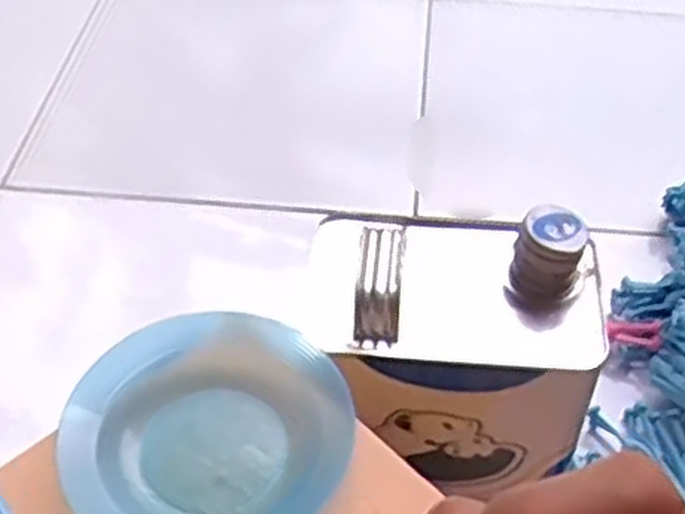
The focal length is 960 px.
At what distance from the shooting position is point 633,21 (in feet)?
3.635

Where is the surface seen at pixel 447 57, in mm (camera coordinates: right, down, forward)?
(150, -284, 1349)

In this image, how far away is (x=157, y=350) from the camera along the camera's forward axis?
0.470 metres

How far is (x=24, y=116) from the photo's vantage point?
1084 millimetres

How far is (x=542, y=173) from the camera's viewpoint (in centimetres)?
143.9

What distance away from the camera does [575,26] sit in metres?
1.170

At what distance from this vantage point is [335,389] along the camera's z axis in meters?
0.463

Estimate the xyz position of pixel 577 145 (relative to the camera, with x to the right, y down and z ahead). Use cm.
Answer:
(33.9, -16.1, 135.8)

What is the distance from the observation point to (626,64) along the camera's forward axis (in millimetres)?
1181

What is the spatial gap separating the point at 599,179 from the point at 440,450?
3.065ft

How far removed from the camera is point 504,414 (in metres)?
0.534

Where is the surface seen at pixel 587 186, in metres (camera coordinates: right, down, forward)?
(0.371, -0.106, 1.422)

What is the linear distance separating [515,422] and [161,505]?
20.7 centimetres

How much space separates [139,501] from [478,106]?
3.522 ft

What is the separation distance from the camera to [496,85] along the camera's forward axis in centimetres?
134.8
